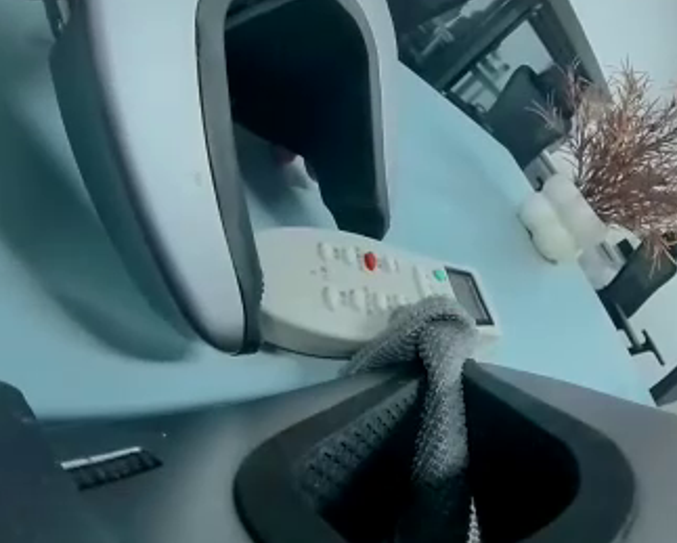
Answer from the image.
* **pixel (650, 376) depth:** 1.67m
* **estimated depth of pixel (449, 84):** 1.83m
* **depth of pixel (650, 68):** 1.26m
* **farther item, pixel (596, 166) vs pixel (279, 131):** pixel (596, 166)
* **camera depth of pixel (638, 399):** 0.27m
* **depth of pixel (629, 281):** 1.26m
